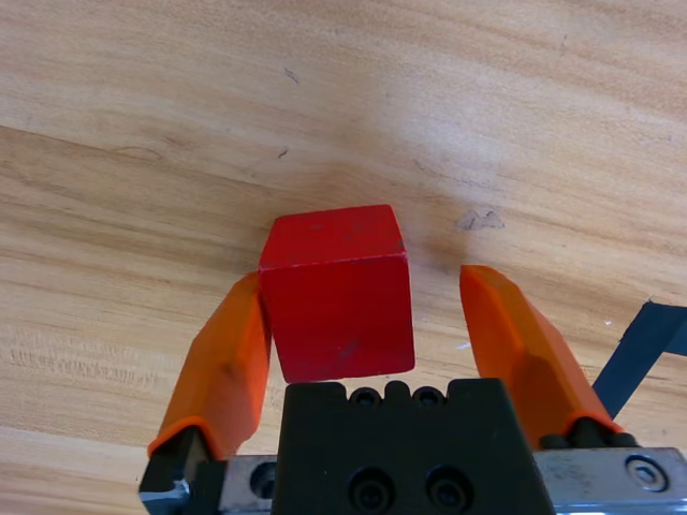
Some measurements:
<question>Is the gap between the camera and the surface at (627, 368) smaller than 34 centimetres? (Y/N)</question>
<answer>Y</answer>
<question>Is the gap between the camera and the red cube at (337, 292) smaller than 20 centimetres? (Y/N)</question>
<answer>Y</answer>
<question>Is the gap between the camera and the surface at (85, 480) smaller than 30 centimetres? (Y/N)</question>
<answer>Y</answer>
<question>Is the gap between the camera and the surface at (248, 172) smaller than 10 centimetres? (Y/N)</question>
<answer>N</answer>
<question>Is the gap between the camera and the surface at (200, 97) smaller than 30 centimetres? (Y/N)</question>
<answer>Y</answer>
